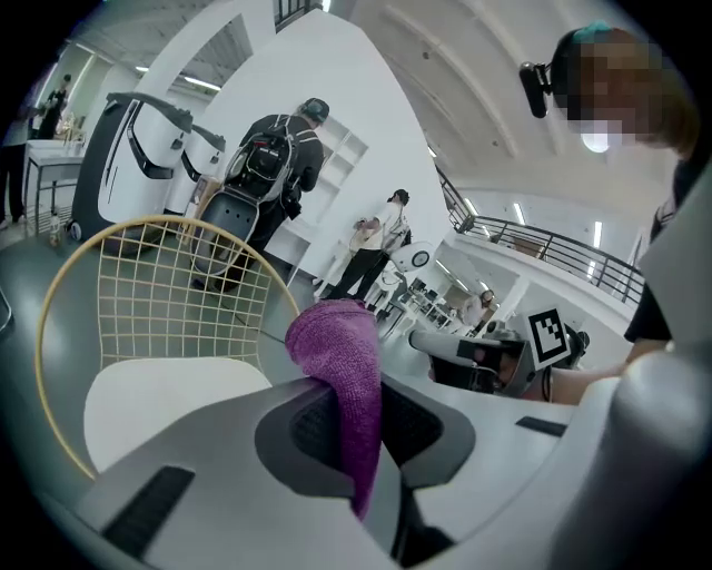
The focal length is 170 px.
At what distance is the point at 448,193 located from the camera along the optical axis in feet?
13.498

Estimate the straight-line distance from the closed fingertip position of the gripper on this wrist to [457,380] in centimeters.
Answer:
15.3

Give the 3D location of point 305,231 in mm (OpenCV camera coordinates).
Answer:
(-528, -552, 1596)

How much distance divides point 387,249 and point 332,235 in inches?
33.79

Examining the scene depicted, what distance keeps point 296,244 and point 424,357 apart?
263.9cm

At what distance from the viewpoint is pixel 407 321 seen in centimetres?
264.8

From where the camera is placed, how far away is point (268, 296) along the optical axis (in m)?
1.503

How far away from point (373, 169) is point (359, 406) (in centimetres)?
241.5

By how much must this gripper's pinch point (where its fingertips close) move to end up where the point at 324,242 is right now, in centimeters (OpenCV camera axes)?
(-46.8, -65.1, 210.7)

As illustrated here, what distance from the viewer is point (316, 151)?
3.021 feet

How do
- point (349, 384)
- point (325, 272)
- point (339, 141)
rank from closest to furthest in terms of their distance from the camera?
1. point (349, 384)
2. point (339, 141)
3. point (325, 272)

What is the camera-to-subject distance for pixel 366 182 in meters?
1.964

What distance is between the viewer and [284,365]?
97.4 cm

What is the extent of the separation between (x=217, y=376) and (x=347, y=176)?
7.279ft

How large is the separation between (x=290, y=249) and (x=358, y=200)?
3.698 feet

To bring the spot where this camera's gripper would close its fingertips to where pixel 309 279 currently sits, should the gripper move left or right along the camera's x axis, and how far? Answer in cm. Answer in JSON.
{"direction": "left", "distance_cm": 73.0}

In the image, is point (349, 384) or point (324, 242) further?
point (324, 242)

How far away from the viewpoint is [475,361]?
6.50 inches

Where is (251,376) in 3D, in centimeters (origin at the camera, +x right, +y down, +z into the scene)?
(-27.0, 23.1, 35.7)

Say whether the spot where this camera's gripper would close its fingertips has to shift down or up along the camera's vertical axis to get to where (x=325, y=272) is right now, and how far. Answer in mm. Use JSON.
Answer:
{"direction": "up", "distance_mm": 259}

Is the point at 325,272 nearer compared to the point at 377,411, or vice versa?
the point at 377,411

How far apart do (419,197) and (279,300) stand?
238.9 cm

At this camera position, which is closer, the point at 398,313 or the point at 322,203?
the point at 322,203

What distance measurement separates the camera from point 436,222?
8.600ft

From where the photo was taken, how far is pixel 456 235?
4.423 m

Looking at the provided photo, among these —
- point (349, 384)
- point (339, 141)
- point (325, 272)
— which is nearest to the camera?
point (349, 384)

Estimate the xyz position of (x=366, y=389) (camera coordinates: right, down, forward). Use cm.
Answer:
(0.4, 5.5, 8.2)
